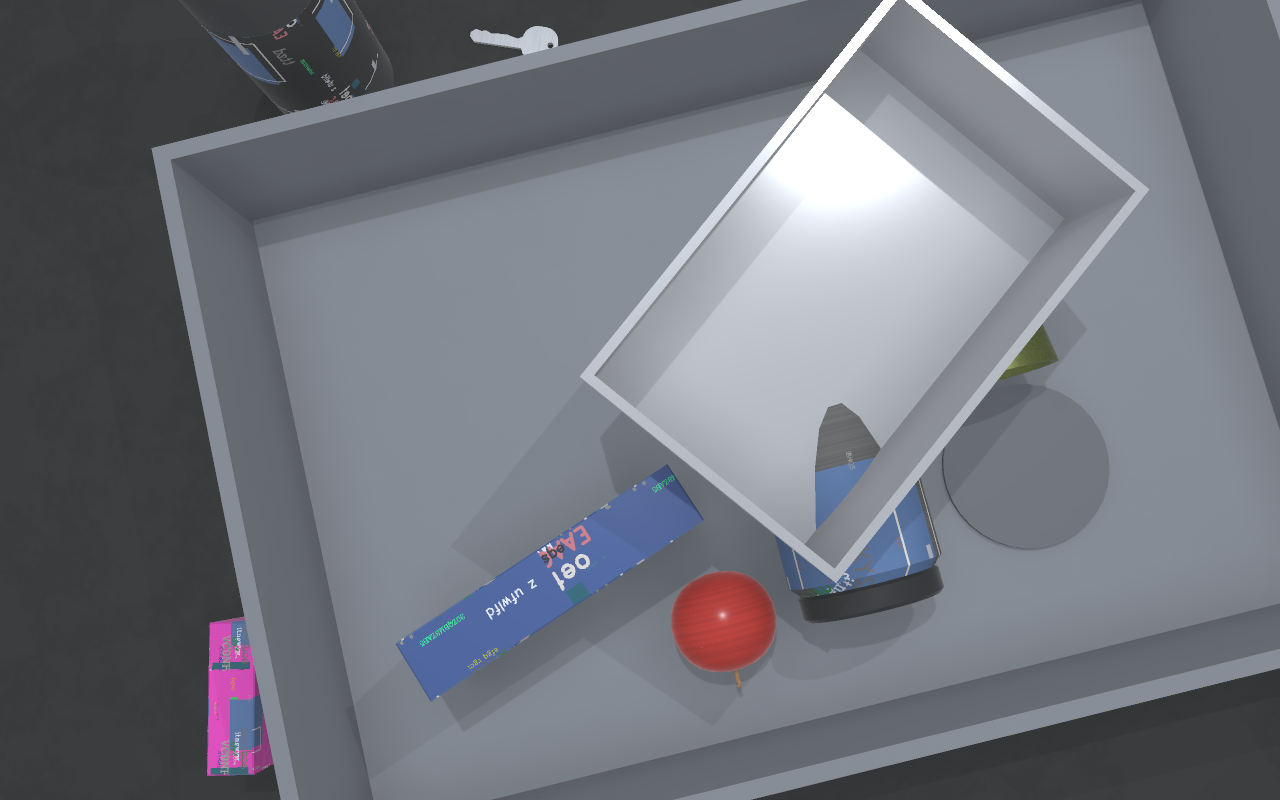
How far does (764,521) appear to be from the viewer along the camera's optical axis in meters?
0.521

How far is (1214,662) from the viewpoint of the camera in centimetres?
55.7

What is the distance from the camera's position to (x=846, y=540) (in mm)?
538

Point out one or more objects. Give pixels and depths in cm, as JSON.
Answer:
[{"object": "box", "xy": [549, 582], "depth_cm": 58.6}, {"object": "bin", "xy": [865, 278], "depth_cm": 60.4}]

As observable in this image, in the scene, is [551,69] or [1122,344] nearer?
[551,69]

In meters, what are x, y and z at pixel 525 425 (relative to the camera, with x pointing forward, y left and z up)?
(0.695, 0.071, -0.016)

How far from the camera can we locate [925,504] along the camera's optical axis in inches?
24.37

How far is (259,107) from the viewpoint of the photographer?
729 mm

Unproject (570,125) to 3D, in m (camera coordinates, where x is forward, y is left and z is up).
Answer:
(0.690, 0.043, 0.168)

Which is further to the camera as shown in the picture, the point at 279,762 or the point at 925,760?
the point at 925,760

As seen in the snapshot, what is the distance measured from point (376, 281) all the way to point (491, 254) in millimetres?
74

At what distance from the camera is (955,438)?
68.1cm

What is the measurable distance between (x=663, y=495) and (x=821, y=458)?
88mm

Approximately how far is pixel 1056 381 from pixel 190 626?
55.1 centimetres

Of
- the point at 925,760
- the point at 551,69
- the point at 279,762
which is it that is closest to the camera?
the point at 279,762

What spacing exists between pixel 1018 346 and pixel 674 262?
0.165 metres

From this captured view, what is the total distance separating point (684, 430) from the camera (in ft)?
1.969

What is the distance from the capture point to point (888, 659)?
0.671 metres
